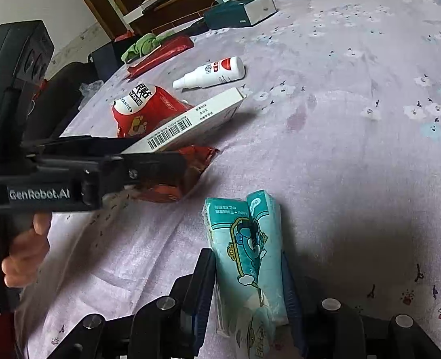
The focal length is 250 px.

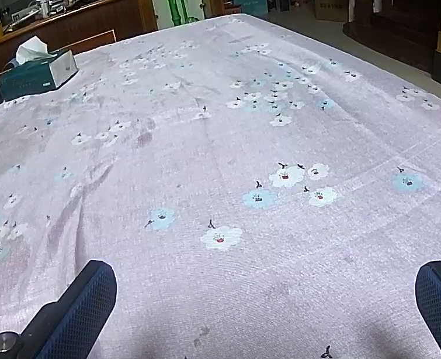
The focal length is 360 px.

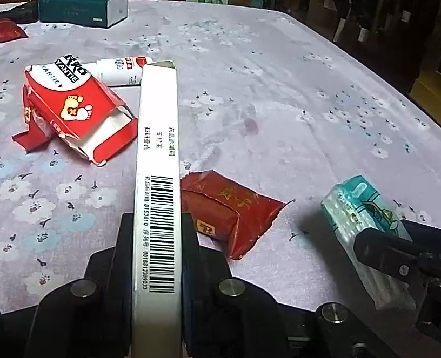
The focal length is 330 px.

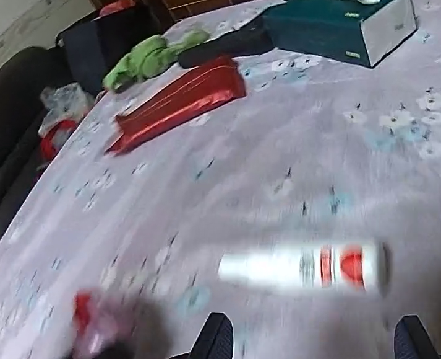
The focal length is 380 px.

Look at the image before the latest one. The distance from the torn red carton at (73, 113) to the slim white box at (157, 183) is 156 mm.
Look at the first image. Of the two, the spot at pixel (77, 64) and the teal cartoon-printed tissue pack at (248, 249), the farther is the spot at pixel (77, 64).
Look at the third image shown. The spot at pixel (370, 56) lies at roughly 2700 mm from the camera.
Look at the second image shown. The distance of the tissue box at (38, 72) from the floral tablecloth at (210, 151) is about 447 mm.
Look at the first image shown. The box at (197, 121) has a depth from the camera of 199 mm.
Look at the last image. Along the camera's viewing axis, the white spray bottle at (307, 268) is 192 mm out.
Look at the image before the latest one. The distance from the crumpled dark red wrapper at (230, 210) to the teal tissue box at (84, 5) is 472 mm.
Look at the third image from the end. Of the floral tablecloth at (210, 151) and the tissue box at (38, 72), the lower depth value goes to the floral tablecloth.
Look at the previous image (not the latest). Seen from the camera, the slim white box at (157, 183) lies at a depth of 102 mm.
